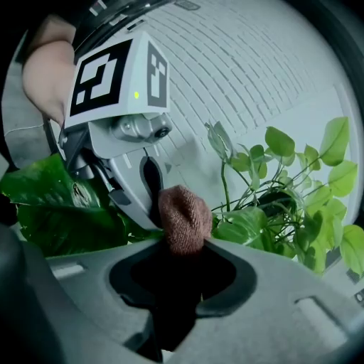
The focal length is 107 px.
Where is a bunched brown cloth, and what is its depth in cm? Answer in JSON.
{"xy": [183, 221], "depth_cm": 6.9}
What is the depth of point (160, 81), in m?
0.095
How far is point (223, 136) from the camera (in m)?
0.344
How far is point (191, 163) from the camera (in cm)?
59.3
